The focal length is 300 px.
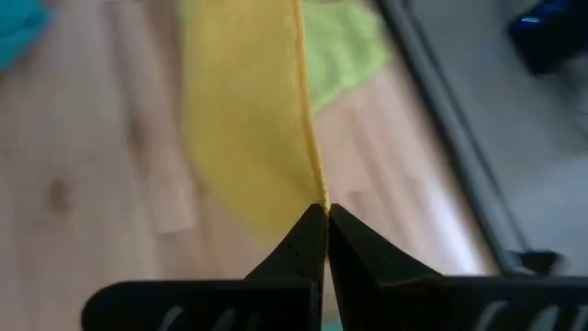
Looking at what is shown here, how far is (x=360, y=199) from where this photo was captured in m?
0.375

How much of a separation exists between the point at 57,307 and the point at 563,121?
2.921m

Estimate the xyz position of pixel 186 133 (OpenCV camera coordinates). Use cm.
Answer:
(-12.1, -3.5, 32.2)

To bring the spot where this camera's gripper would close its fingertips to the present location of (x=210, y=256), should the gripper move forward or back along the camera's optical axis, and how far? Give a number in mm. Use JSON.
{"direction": "forward", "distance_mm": 181}

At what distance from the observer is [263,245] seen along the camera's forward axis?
312mm

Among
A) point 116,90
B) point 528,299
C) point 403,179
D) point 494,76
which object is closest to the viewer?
point 528,299

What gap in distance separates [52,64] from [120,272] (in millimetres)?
218

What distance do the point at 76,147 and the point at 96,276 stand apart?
0.397 ft

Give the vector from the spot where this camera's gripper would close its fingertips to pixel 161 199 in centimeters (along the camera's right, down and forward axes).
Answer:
(-14.5, 1.4, 18.2)

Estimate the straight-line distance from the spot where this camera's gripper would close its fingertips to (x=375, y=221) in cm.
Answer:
28.0

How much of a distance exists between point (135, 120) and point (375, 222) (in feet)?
0.973

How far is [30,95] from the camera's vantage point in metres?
0.280

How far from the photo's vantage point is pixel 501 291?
3.5 cm

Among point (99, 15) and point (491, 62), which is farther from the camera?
point (491, 62)

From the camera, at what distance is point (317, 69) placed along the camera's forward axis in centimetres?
41.0

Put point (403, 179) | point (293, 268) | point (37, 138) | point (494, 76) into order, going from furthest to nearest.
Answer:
1. point (494, 76)
2. point (403, 179)
3. point (37, 138)
4. point (293, 268)

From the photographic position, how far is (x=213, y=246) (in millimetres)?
294

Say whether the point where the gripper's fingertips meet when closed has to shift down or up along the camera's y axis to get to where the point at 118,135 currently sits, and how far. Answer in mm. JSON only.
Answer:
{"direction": "up", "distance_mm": 49}

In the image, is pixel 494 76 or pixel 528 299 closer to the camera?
pixel 528 299

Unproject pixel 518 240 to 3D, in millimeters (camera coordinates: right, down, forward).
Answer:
(348, 117, 466)

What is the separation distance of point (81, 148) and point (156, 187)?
7.7 cm

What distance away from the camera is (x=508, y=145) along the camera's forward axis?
1.864 metres

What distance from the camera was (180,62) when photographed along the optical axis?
0.348 meters

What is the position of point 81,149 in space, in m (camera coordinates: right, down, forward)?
(-0.206, -0.016, 0.280)

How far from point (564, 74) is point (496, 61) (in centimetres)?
73.6

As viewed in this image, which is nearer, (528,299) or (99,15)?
(528,299)

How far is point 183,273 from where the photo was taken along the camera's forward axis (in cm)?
27.7
